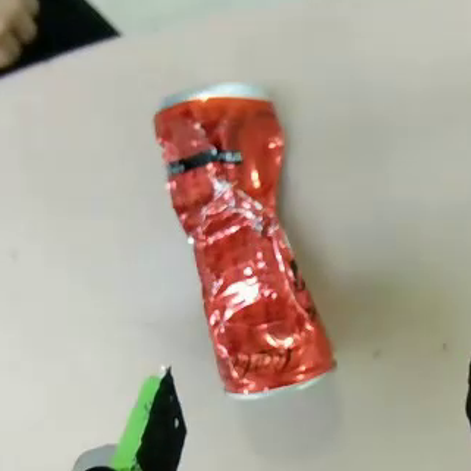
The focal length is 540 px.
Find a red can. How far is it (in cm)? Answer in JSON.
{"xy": [219, 134], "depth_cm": 20.3}
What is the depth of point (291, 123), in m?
0.24
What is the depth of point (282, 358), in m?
0.21
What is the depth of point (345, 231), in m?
0.25
